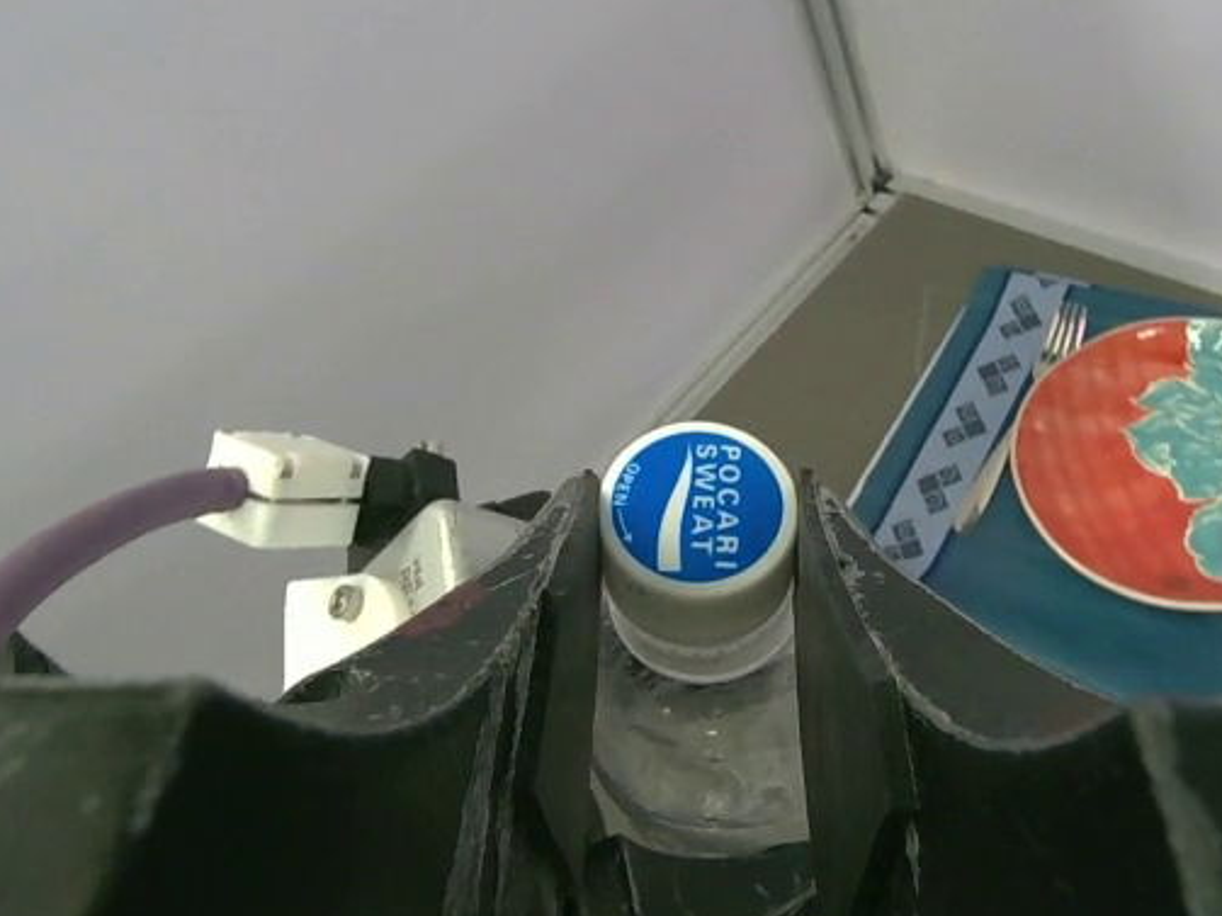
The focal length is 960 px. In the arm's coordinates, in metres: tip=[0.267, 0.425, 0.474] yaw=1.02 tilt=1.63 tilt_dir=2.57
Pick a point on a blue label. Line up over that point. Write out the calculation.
Blue label: pixel (698, 506)
Going straight down, the gripper lands at: (704, 499)
Gap right in the picture ~ 0.004 m
Gap up in the picture ~ -0.013 m
Picture right, in the arm's axes = (cos(yaw), sin(yaw)) = (cos(1.02), sin(1.02)) = (0.523, 0.852)
Picture up, in the arm's axes = (-sin(yaw), cos(yaw)) = (-0.852, 0.523)
Move = gap right * picture right + gap up * picture up = 0.004 * (0.523, 0.852) + (-0.013) * (-0.852, 0.523) = (0.013, -0.003) m
New position = tip + move = (0.267, 0.425) + (0.013, -0.003) = (0.280, 0.422) m
Length of the move = sqrt(0.013**2 + (-0.003)**2) = 0.013 m
Lined up to begin with (within 0.02 m)? 0.013 < 0.02, so yes
